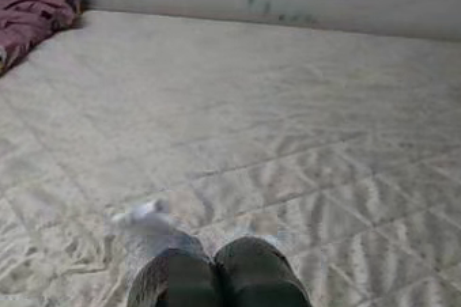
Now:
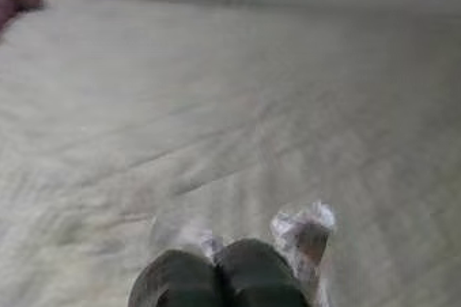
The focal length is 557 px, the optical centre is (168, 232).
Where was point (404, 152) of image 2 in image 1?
[441, 203]
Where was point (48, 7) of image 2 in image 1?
[87, 25]
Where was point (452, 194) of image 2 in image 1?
out of view
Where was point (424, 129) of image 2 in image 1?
out of view
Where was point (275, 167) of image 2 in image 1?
[271, 215]
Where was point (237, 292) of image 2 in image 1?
on the gripper
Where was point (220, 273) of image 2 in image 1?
on the gripper
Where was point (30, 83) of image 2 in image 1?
[37, 108]
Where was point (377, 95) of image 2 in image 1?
[427, 129]
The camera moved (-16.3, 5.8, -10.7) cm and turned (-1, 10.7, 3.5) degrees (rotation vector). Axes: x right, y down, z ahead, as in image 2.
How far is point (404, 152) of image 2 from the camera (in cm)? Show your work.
Same point in image 1: (441, 203)
Lens distortion: small
With the camera's turn undone = (441, 203) rotated by (1, -10.7, -3.5) degrees = (319, 183)
Disparity in x = 319 - 404 = -85 px
Pixels from centre = 319 - 168 = 151 px
Depth = (focal length * move right - pixels from centre * move ahead) / disparity = (557 * (-16.3) - 151 * (-10.7)) / (-85) = (-9079.1 - (-1615.7)) / (-85) = -7463.4 / (-85) = 87.8 cm
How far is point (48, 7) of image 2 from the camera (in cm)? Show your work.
Same point in image 1: (87, 25)
Lens distortion: small
With the camera's turn undone = (87, 25) rotated by (1, -10.7, -3.5) degrees = (-38, 12)
Disparity in x = -38 - 48 = -86 px
Pixels from centre = -38 - 168 = -206 px
Depth = (focal length * move right - pixels from centre * move ahead) / disparity = (557 * (-16.3) - (-206) * (-10.7)) / (-86) = (-9079.1 - 2204.2) / (-86) = -11283.3 / (-86) = 131.2 cm
